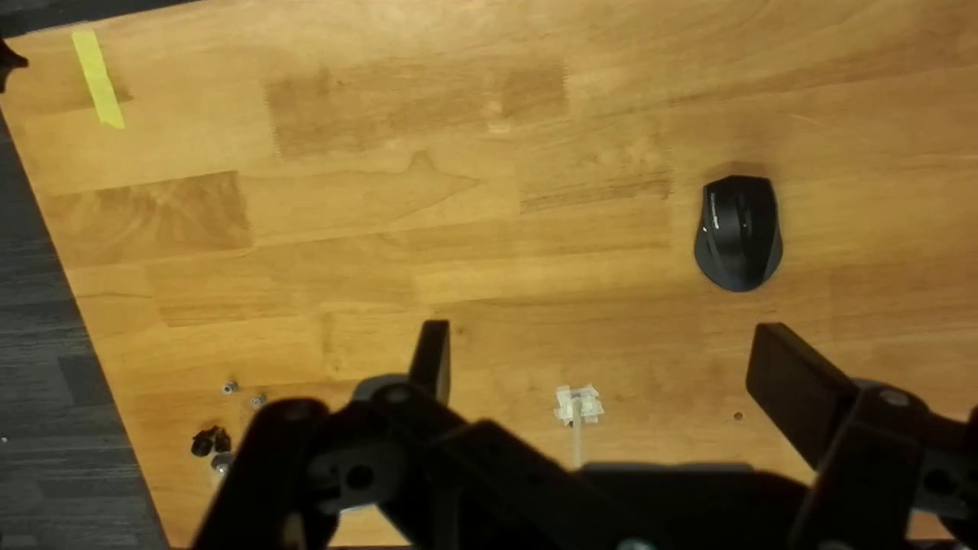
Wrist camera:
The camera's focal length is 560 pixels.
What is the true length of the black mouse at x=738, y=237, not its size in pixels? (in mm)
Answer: 100 mm
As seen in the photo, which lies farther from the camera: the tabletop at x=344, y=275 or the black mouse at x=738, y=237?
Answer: the tabletop
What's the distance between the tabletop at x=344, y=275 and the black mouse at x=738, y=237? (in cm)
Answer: 36.8 cm
